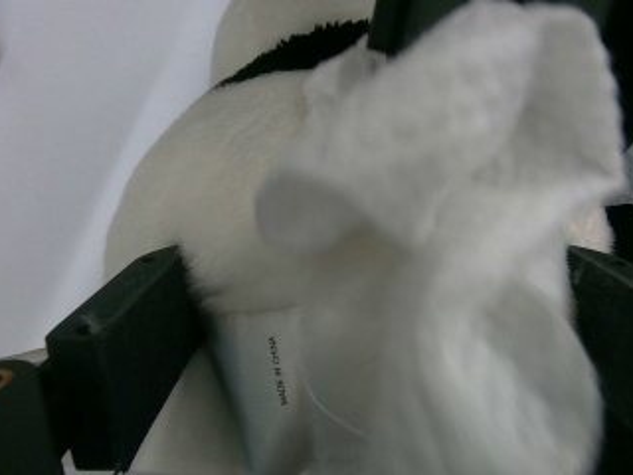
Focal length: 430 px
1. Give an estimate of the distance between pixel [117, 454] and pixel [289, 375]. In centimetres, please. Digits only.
3.0
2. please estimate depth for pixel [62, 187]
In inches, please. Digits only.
8.5
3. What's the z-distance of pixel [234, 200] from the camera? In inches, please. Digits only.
3.3
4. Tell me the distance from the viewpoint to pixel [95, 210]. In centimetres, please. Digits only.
21.2
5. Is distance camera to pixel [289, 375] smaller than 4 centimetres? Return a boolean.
False
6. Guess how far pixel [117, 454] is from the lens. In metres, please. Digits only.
0.066
